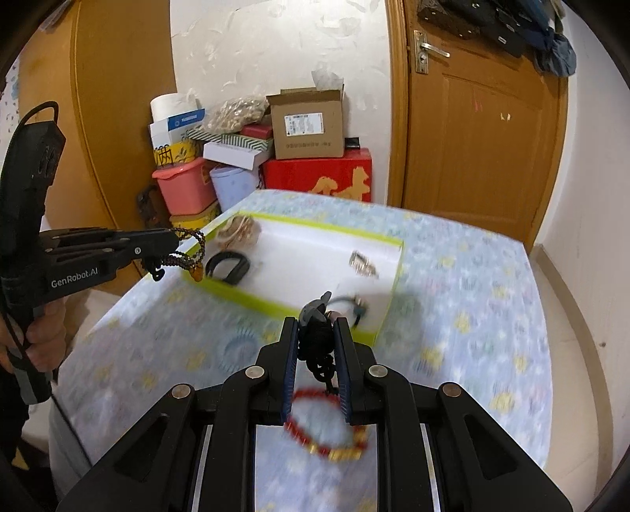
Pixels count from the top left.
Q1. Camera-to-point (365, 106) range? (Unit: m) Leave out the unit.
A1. 0.773

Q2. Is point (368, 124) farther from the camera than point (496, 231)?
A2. No.

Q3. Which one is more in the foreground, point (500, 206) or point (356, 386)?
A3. point (356, 386)

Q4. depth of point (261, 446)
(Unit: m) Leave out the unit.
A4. 0.155

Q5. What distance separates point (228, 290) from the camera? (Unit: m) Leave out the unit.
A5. 0.266

